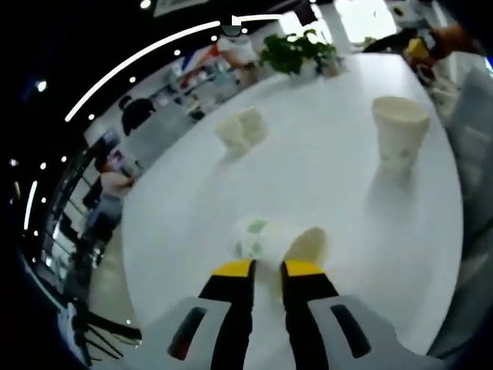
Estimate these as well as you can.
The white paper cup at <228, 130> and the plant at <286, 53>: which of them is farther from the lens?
the plant
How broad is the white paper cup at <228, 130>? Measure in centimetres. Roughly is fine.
5 cm
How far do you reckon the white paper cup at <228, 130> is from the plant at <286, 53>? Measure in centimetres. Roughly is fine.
56 cm
